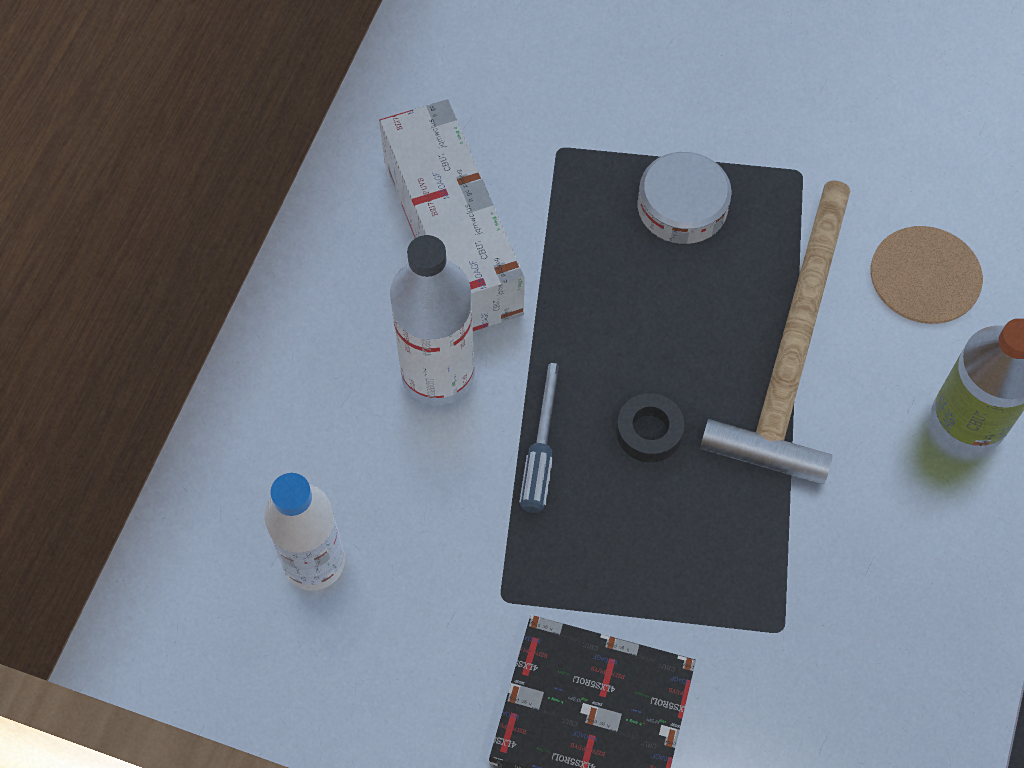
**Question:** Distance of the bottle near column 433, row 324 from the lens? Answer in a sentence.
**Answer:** It's 4.0 ft away.

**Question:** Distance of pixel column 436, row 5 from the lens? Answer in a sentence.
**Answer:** It's 5.1 ft away.

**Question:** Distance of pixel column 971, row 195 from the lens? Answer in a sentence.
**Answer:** It's 4.8 ft away.

